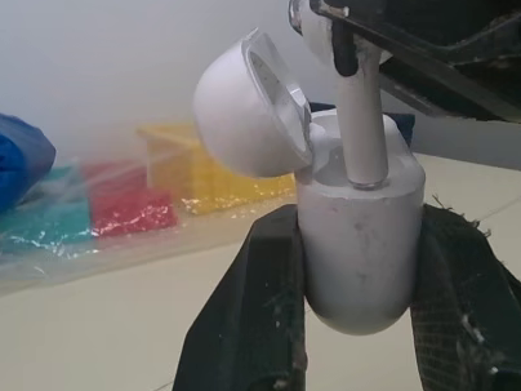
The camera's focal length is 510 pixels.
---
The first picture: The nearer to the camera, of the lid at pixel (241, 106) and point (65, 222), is the lid at pixel (241, 106).
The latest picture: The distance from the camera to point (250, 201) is 513 mm.
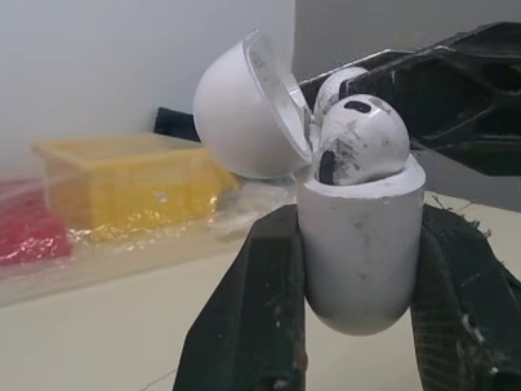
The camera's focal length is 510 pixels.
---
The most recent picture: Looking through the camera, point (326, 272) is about 78 mm away.
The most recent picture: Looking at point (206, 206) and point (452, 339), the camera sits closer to point (452, 339).
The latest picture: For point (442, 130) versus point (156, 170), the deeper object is point (156, 170).
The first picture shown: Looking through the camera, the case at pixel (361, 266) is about 76 mm away.
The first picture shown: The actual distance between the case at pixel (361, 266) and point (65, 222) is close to 394 mm.
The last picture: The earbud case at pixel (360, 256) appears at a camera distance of 74 mm.
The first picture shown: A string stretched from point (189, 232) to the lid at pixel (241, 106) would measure 370 mm.
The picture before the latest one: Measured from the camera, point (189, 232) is 432 mm away.
